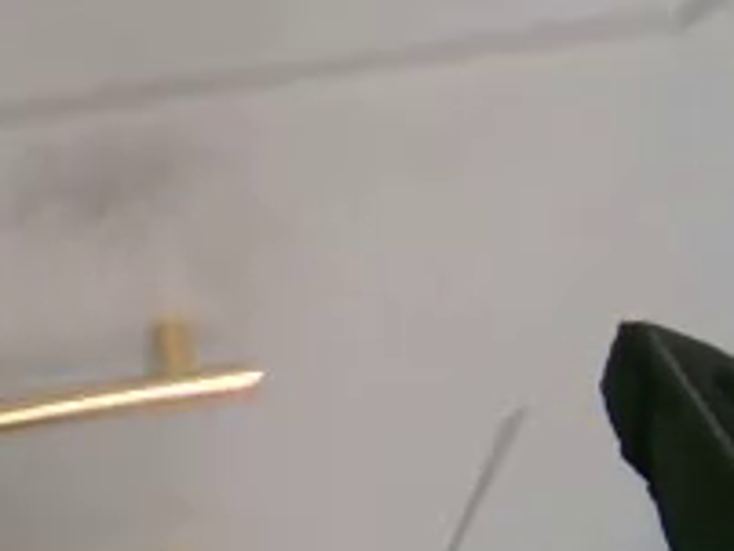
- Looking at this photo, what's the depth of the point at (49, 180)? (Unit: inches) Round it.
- ~12 in
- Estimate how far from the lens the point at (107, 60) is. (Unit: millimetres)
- ~284 mm
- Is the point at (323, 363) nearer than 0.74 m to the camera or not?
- yep
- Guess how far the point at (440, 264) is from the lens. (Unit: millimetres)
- ~396 mm
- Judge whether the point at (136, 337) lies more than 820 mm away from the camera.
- nope
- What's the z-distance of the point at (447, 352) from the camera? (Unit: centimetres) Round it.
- ~44 cm
